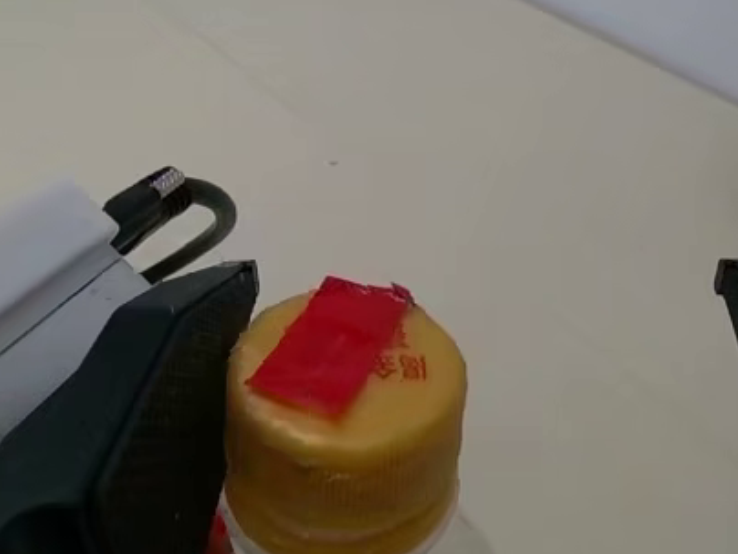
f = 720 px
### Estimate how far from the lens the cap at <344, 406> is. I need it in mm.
It's 83 mm away.

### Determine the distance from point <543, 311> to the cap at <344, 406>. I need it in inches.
Around 11.2 in.

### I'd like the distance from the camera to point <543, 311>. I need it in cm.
Depth: 35.4 cm.

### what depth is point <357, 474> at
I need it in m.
That's 0.081 m.

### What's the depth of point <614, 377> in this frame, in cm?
Estimated at 32.6 cm.

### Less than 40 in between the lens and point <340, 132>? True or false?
true

